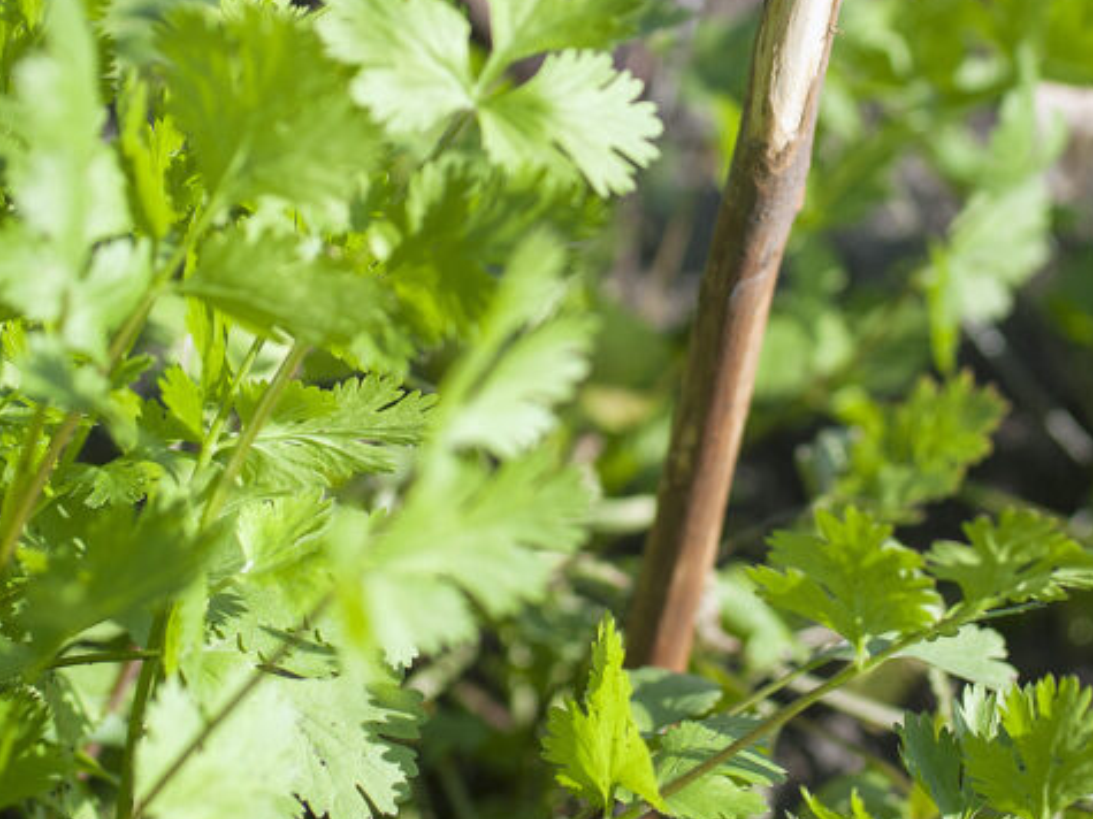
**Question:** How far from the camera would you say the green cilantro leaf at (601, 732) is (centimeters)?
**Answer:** 32.8 centimeters

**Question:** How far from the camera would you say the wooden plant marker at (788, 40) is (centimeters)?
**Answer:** 34.1 centimeters

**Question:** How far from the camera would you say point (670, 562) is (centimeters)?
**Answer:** 38.2 centimeters

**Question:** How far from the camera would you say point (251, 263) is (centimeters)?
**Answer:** 29.9 centimeters

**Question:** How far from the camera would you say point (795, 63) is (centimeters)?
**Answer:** 34.2 centimeters

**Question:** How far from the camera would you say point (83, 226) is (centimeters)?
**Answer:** 28.9 centimeters

